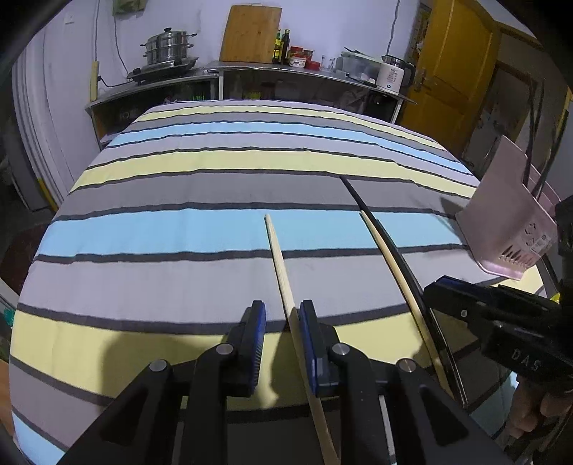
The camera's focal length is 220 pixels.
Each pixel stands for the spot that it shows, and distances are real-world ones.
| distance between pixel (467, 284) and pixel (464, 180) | 0.359 meters. |
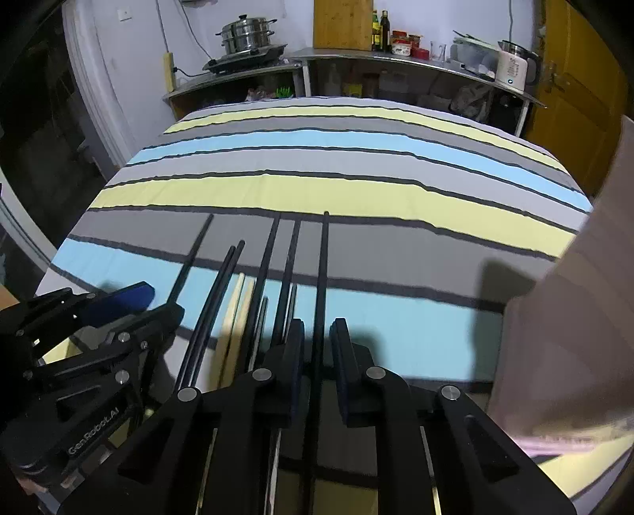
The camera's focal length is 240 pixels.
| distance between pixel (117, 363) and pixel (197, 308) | 0.068 meters. |
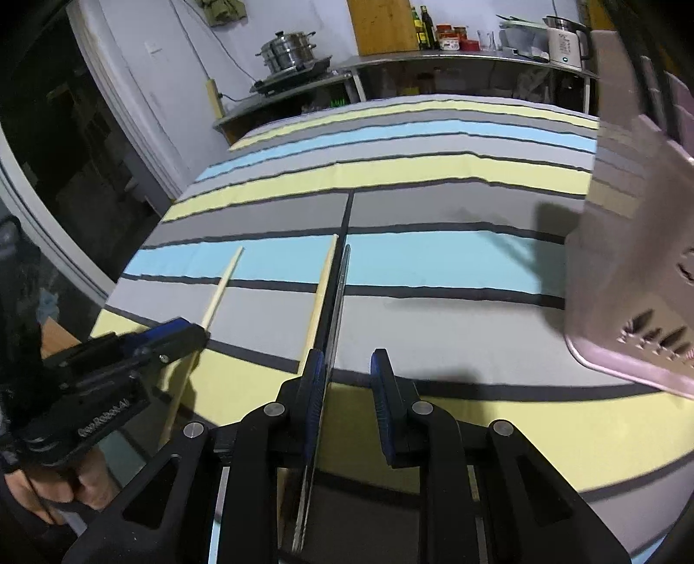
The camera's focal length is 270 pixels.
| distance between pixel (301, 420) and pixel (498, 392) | 0.086 meters. |
